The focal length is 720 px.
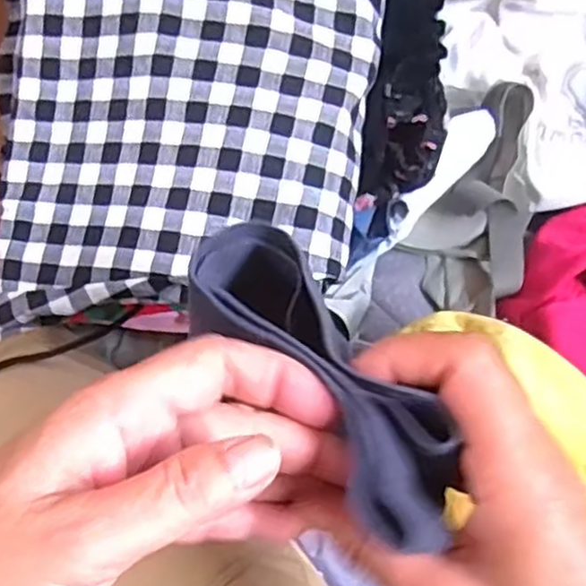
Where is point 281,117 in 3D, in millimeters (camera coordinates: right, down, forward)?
(-8, -97, 415)

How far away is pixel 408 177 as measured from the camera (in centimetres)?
51.9

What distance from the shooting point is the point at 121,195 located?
41.7 cm

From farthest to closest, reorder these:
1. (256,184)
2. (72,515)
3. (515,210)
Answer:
(515,210)
(256,184)
(72,515)

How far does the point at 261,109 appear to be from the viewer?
1.355ft

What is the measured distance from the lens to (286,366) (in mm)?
242

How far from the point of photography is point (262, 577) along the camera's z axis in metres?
0.429

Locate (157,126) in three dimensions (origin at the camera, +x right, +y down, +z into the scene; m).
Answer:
(-0.079, -0.094, 0.416)

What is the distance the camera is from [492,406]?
0.228 meters

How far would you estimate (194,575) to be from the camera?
1.368ft

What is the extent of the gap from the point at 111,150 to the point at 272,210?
0.341 ft

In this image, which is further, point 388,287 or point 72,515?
point 388,287

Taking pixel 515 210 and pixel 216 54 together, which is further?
pixel 515 210

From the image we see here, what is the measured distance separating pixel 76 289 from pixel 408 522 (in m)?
0.265

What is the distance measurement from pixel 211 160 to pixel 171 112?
3.8 cm

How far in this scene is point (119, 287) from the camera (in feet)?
1.337

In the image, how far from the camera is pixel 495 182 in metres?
0.581

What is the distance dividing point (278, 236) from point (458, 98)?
0.377 meters

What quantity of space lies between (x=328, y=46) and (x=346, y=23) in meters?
0.023

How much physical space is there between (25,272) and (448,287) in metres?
0.331

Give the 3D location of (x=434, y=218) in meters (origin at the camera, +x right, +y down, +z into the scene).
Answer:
(0.112, -0.058, 0.601)

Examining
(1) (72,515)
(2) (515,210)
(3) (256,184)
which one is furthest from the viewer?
(2) (515,210)

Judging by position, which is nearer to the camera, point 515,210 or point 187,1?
point 187,1
